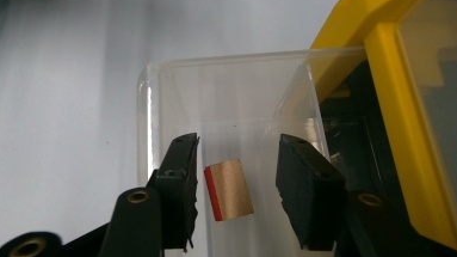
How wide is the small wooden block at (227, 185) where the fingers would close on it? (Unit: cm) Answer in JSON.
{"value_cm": 2.4}
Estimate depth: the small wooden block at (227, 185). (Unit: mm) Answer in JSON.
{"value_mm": 165}
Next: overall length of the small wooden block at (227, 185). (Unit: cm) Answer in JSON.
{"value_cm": 3.5}
